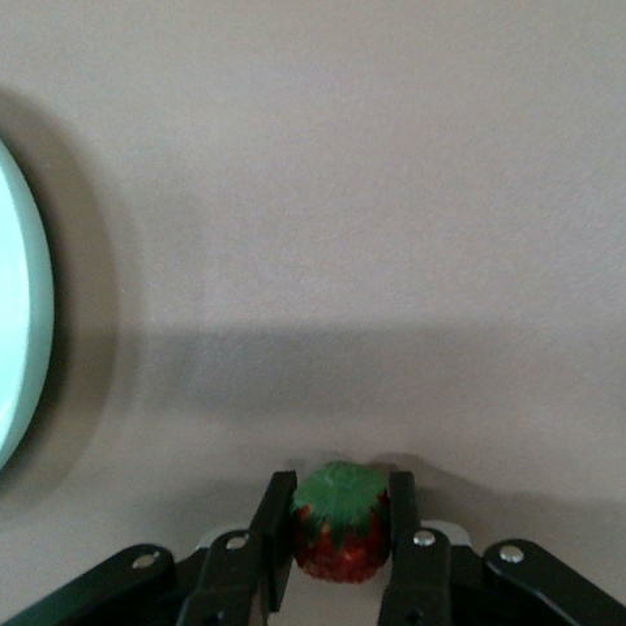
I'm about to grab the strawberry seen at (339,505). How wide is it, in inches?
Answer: approximately 1.0in
